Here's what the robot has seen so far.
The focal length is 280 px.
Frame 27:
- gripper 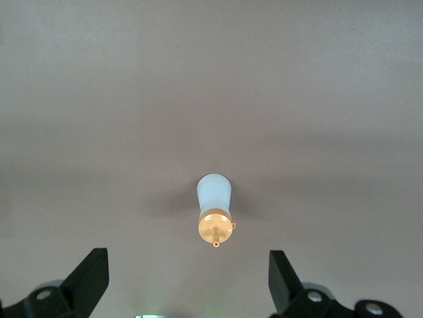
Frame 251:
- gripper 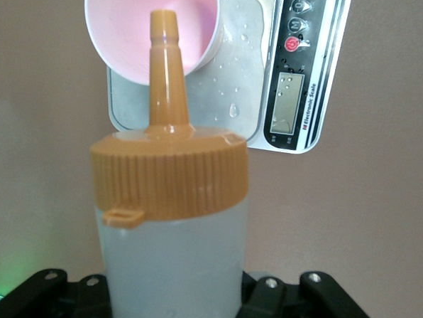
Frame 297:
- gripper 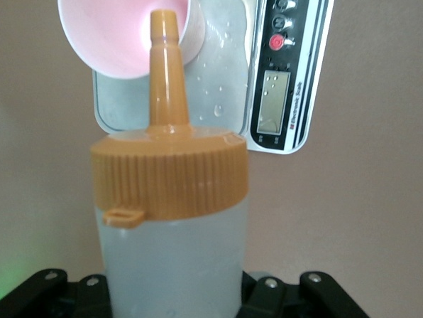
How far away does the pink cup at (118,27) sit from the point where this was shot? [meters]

0.181 meters.

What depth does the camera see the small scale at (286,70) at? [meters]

0.232 meters.

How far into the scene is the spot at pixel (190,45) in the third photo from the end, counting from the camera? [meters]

0.492 meters.

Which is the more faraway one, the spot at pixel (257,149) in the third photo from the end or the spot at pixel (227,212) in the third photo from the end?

The spot at pixel (257,149) in the third photo from the end.

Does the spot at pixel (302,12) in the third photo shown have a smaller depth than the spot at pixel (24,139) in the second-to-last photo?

Yes.

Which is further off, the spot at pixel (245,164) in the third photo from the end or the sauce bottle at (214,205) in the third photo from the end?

The spot at pixel (245,164) in the third photo from the end.

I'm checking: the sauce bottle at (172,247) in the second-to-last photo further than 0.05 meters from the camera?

Yes.

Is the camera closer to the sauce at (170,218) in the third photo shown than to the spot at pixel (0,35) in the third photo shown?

Yes.

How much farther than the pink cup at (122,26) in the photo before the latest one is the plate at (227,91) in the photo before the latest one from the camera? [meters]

0.077 meters.

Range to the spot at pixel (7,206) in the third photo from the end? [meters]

0.585 meters.

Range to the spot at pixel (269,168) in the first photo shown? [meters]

0.563 meters.

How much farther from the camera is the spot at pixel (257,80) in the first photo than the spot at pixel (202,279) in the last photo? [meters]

0.428 meters.

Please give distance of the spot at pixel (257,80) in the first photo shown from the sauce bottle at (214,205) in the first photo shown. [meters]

0.244 meters.

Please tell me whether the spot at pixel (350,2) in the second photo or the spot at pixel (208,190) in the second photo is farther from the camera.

The spot at pixel (350,2) in the second photo.

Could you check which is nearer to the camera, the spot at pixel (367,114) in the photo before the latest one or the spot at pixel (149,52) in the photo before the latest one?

The spot at pixel (149,52) in the photo before the latest one.

